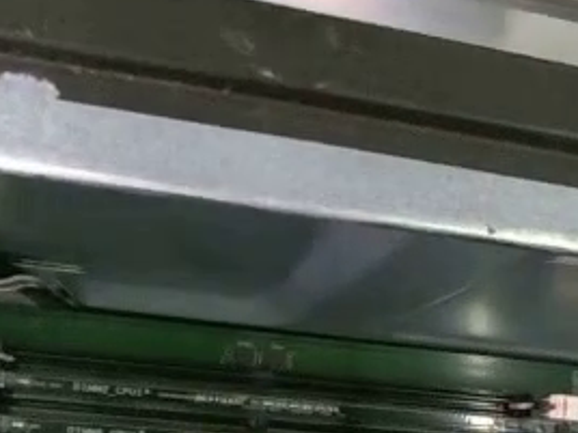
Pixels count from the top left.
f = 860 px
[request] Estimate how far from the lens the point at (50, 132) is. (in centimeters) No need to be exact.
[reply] That's 7 centimeters.
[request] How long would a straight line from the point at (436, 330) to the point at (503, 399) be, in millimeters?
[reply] Looks like 44 millimeters.
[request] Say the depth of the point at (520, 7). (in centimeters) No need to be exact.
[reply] 29 centimeters, roughly.
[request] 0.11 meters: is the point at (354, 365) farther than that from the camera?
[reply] yep
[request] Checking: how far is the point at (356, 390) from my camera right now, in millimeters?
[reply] The point at (356, 390) sits about 220 millimeters away.
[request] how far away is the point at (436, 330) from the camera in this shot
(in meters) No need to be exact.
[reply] 0.20 meters, roughly.
